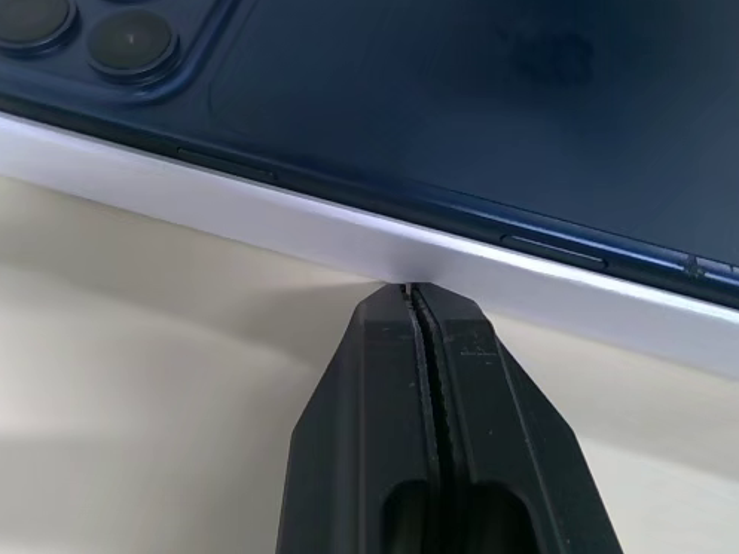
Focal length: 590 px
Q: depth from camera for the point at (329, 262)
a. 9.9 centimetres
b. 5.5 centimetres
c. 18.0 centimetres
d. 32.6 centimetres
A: a
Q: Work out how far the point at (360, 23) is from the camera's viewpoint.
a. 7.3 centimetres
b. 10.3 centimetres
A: b
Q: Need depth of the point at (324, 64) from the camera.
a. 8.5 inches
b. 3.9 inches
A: b
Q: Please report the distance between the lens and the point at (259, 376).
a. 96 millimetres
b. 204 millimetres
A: a
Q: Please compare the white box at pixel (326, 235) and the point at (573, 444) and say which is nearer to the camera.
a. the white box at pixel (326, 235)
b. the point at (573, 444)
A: b
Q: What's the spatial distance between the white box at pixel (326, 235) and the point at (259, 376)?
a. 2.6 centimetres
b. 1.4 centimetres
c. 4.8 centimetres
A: a
